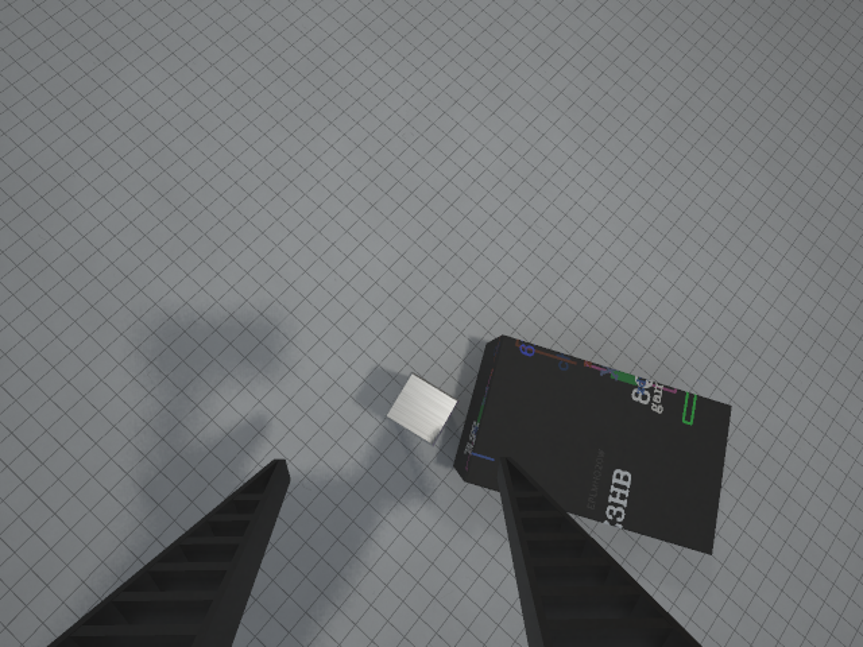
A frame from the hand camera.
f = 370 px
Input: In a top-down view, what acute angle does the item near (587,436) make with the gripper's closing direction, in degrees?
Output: 17
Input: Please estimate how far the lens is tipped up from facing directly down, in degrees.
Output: 11
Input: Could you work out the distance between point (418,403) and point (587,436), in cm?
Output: 8
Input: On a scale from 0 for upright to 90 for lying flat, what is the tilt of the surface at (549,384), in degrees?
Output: 90
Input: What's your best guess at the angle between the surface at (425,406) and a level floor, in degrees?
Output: 0
